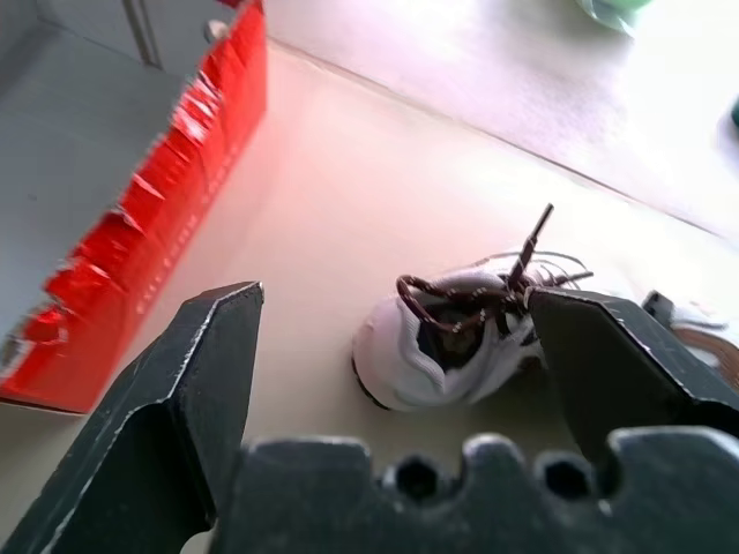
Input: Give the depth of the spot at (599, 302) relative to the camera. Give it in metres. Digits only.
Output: 0.077
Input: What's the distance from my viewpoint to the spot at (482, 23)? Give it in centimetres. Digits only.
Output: 33.6
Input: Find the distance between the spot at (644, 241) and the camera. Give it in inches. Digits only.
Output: 11.4
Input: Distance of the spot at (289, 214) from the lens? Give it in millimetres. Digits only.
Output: 248
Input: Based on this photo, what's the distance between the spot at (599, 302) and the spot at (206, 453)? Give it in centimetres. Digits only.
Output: 6.7
